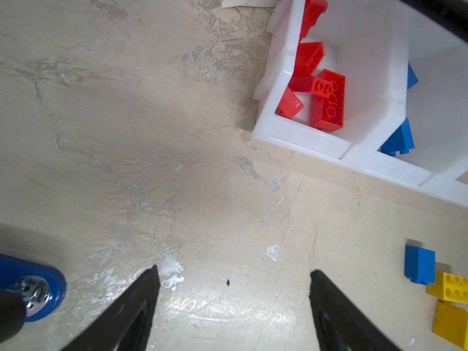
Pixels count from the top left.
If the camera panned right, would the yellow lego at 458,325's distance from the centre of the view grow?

no

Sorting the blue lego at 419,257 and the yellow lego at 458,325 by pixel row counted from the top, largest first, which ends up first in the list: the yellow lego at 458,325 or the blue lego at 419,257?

the yellow lego

